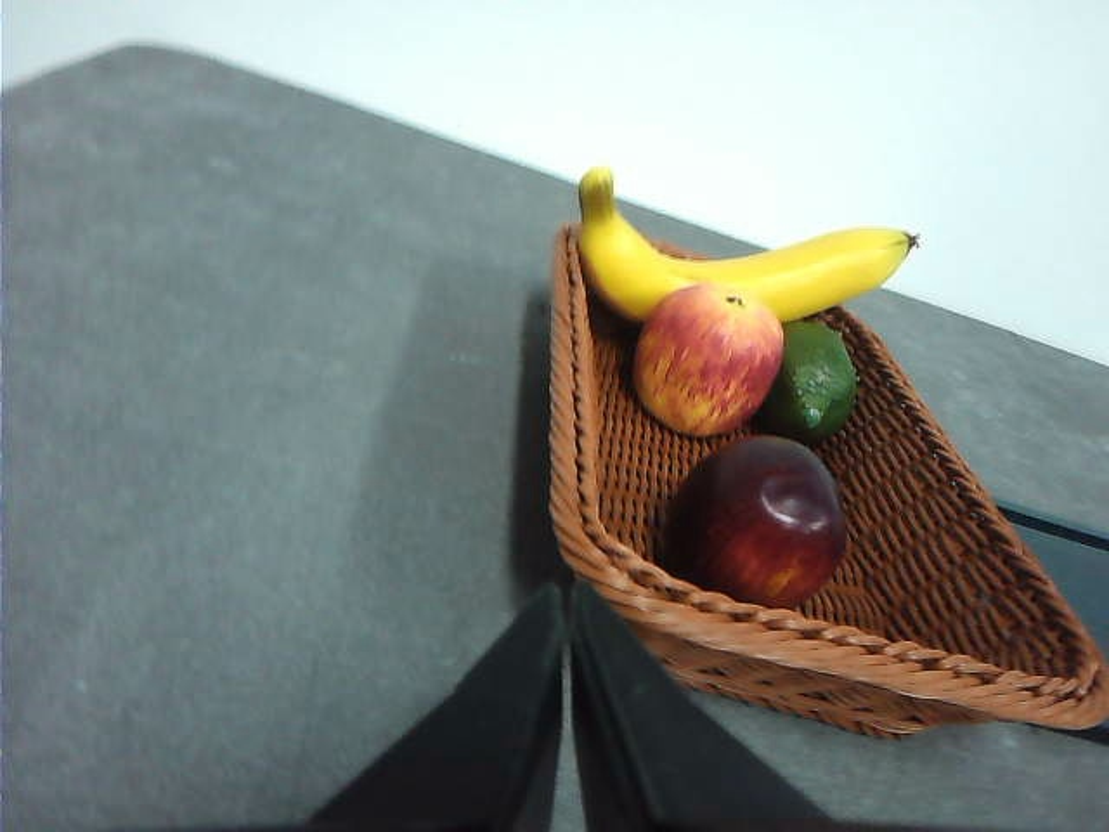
Can the hand, opened 6 inches, get around the red-and-yellow apple at pixel (x=706, y=363)?
a) Yes
b) No

a) Yes

Depth reading at the wicker basket?
a) 129.5 inches
b) 27.1 inches
c) 59.2 inches
d) 12.4 inches

d) 12.4 inches

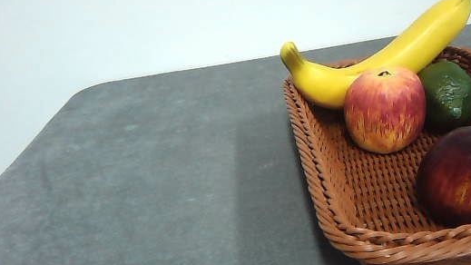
Depth reading at the brown wicker basket?
a) 5.9 inches
b) 17.5 inches
c) 12.1 inches
d) 8.4 inches

c) 12.1 inches

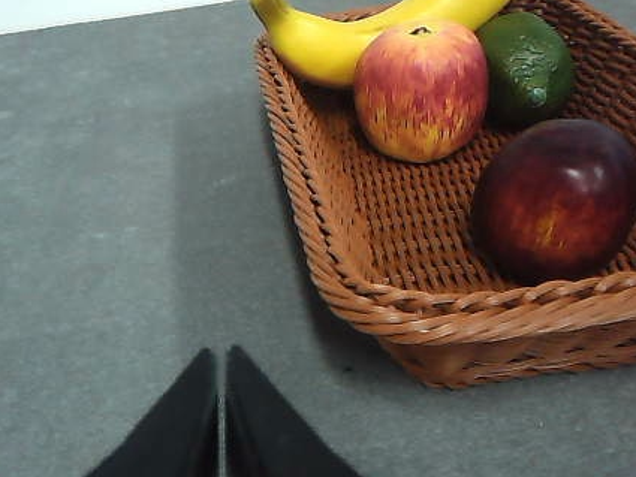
Depth reading at the brown wicker basket?
a) 12.2 inches
b) 26.6 inches

a) 12.2 inches

